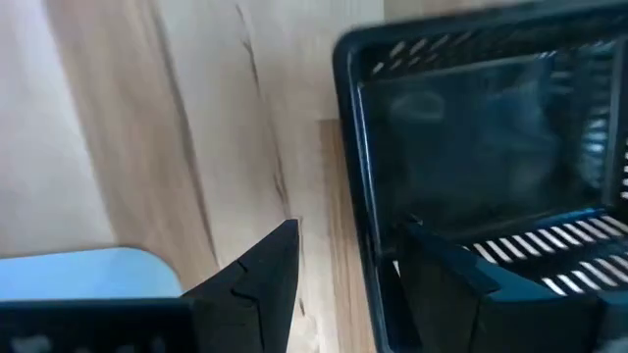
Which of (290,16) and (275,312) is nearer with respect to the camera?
(275,312)

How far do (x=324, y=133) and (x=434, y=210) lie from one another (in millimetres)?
68

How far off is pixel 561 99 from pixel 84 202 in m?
0.228

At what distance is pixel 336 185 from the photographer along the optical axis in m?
0.154

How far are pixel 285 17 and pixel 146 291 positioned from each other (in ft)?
0.464

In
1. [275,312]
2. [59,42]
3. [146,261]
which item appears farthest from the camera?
[146,261]

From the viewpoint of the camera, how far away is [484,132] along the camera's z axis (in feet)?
0.500

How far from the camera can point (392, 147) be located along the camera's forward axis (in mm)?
150

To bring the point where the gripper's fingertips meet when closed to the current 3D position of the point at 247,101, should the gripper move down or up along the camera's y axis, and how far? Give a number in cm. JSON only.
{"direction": "up", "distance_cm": 5.2}

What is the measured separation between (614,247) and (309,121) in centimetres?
15.4

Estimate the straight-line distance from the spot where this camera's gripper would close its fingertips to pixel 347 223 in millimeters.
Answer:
50

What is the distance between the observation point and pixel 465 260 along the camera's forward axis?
0.075m

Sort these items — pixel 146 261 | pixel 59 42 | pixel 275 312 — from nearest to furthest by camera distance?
1. pixel 275 312
2. pixel 59 42
3. pixel 146 261

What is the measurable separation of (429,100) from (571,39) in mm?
64

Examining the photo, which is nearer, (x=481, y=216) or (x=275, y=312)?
(x=275, y=312)

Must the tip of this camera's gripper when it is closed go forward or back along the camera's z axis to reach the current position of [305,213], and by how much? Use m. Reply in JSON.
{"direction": "forward", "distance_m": 0.047}

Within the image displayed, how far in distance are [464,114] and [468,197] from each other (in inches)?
1.65

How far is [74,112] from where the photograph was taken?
0.436 ft

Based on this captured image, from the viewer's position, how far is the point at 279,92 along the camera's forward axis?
14.0 cm

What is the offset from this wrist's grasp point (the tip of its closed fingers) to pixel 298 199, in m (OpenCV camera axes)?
(-0.020, -0.008, 0.044)

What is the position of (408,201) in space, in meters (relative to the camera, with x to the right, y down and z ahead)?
(0.044, 0.012, 0.158)

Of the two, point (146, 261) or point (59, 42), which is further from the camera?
point (146, 261)

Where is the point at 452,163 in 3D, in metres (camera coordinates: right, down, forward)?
(0.065, -0.007, 0.155)

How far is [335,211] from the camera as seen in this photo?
15.7 cm

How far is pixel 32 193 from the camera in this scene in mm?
140

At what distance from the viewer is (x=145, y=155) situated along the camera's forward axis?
141 millimetres

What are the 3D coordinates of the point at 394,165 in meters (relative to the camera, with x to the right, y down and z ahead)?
(0.036, -0.006, 0.152)
